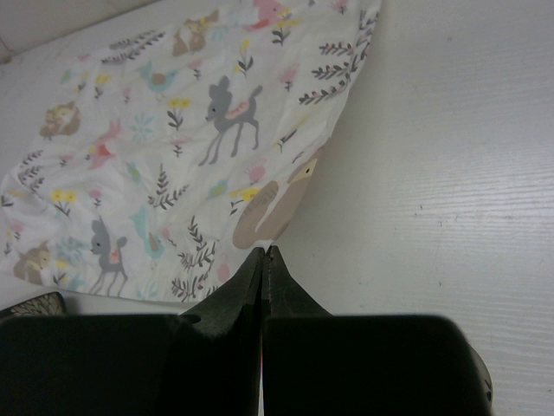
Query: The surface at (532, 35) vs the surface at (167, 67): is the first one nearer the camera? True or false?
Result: true
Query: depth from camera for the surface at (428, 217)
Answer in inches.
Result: 9.8
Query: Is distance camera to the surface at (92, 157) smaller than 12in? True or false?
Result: false
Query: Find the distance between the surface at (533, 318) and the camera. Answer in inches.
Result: 8.4
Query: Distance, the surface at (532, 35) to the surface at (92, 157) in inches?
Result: 17.6
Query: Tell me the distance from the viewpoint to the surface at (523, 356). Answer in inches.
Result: 8.4
